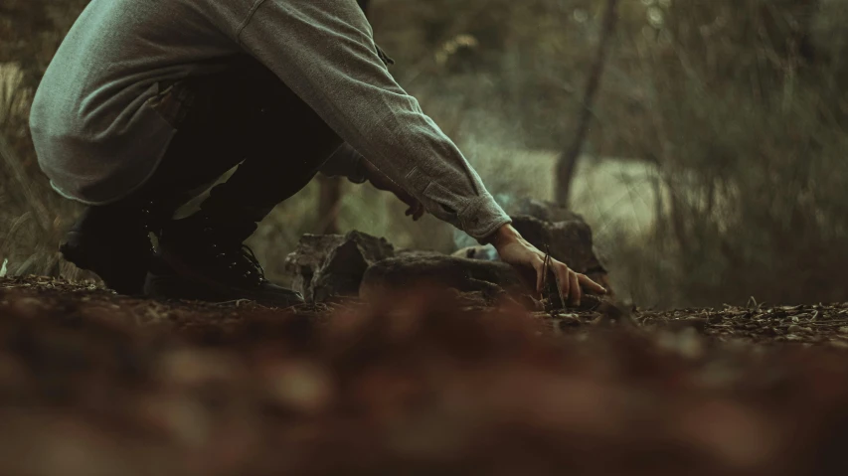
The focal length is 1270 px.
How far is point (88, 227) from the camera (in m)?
2.344
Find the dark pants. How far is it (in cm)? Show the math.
Pixel: (233, 140)
Edge pixels: (117, 204), (312, 110)
Span in pixels = √((312 - 117)² + (204 - 110)²) = 216 px
Actual span ≈ 40.5 cm
Distance from the camera = focal length · actual span / span in pixels = 1270 · 40.5 / 216 = 238.1 cm
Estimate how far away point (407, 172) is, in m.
2.073
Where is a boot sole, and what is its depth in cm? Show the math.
Pixel: (206, 287)
Edge pixels: (146, 277), (301, 303)
Span in pixels = √((301 - 146)² + (303 - 277)²) = 157 px
Actual span ≈ 30.4 cm
Distance from the camera = focal length · actual span / span in pixels = 1270 · 30.4 / 157 = 245.9 cm
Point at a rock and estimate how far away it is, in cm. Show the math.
Pixel: (441, 276)
Edge pixels: (366, 274), (525, 282)
Span in pixels = √((525 - 366)² + (282 - 274)²) = 159 px
Actual span ≈ 30.4 cm
Distance from the camera = focal length · actual span / span in pixels = 1270 · 30.4 / 159 = 242.8 cm
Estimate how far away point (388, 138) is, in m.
2.059
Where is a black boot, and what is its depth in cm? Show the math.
Pixel: (212, 265)
Edge pixels: (160, 249), (299, 293)
Span in pixels = √((299 - 160)² + (293 - 249)²) = 146 px
Actual span ≈ 28.3 cm
Distance from the camera = focal length · actual span / span in pixels = 1270 · 28.3 / 146 = 246.2 cm
